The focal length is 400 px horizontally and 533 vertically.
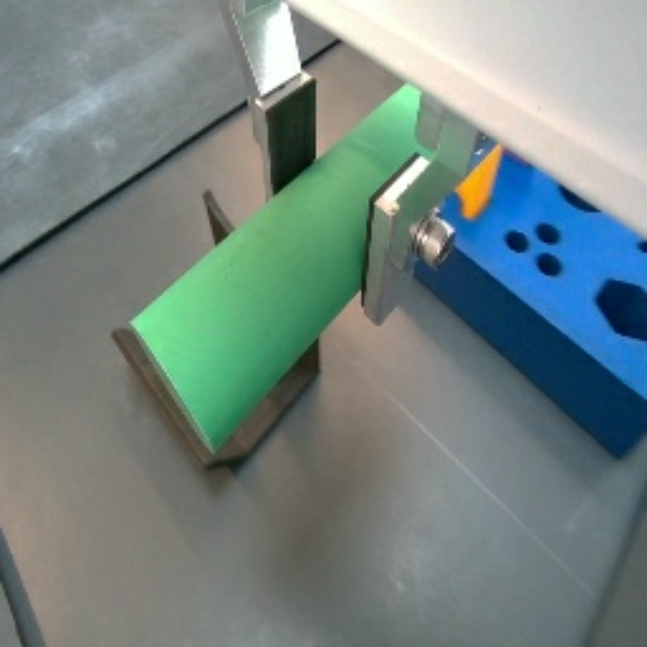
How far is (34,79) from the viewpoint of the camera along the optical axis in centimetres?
40.2

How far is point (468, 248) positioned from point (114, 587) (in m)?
0.304

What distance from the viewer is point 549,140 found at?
6.0 cm

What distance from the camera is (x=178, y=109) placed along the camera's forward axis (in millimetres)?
464

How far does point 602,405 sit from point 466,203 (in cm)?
14.6

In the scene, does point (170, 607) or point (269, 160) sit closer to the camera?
point (269, 160)

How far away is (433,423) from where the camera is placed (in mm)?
292

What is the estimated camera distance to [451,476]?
272 mm

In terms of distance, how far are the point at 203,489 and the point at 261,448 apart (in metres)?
0.045

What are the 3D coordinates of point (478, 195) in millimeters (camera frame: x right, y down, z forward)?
(129, -76, 312)

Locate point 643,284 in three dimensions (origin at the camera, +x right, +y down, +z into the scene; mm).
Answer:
(234, -21, 279)

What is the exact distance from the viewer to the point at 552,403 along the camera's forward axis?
0.966 feet

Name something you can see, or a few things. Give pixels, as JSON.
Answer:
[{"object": "dark fixture", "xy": [241, 435]}]

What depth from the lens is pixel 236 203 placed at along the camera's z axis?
0.418 m

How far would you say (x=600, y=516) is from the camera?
0.837ft

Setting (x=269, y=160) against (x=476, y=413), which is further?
(x=476, y=413)

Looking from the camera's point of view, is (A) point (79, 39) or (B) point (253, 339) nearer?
(B) point (253, 339)

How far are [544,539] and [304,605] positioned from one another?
156 millimetres
